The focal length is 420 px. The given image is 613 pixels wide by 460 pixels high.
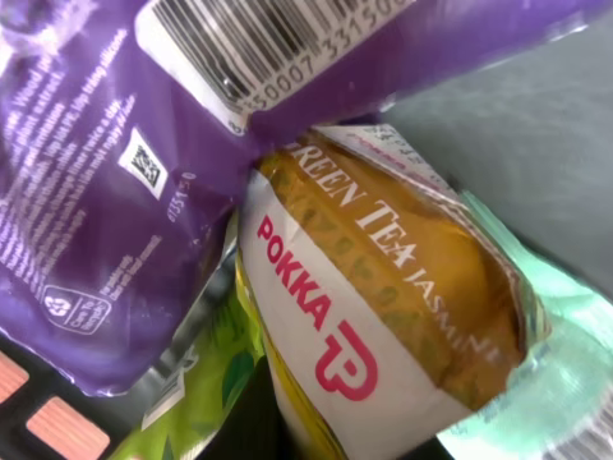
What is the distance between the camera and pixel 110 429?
15.4 centimetres

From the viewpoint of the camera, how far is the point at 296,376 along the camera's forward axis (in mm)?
68

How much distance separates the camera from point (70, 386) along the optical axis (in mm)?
155

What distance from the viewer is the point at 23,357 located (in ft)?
0.50

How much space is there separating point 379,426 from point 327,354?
13 mm

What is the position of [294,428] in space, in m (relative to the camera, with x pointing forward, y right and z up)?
(0.063, -0.002, -0.030)

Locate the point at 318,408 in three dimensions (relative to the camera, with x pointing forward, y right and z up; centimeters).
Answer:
(6.7, 0.2, -2.9)

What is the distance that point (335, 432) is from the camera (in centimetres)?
6.1

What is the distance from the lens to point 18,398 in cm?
14.3

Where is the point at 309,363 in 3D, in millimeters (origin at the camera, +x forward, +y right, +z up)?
(67, 1, -22)

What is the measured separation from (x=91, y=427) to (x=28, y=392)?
2.5 centimetres

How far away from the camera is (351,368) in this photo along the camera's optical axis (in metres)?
0.06

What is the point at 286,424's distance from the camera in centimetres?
6.3

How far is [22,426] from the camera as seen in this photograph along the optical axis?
0.456 ft
